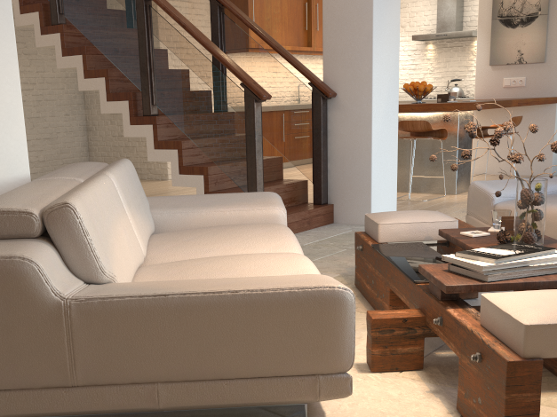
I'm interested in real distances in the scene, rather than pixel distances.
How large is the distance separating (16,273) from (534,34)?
8688 millimetres

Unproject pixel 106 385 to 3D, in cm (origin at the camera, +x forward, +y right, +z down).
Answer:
(207, -47, 48)

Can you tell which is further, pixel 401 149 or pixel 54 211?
pixel 401 149

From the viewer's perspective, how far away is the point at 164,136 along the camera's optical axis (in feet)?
20.5

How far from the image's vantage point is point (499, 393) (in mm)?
2145

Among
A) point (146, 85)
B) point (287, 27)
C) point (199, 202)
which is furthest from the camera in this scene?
point (287, 27)

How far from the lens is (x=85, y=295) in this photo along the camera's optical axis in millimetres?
2051

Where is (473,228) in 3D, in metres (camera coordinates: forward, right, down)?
(3.76, 0.93, 0.10)

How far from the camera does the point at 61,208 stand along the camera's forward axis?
2.25m

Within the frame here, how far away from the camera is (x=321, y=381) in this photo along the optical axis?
2.11 meters

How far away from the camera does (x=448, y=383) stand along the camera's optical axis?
2771 millimetres

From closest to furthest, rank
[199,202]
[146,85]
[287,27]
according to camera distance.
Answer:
[199,202] → [146,85] → [287,27]

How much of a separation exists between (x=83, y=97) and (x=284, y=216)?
26.3ft

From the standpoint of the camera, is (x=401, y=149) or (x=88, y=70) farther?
(x=401, y=149)

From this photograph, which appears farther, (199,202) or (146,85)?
(146,85)

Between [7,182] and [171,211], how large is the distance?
85 centimetres

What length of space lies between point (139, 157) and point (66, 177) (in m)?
7.79

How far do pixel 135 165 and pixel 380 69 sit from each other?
5.45 m

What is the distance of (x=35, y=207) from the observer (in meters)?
2.29

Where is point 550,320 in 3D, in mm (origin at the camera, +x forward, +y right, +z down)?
(2113, 734, 306)

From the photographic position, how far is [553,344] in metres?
2.10

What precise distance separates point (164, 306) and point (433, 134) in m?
6.32

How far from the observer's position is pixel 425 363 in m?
3.00
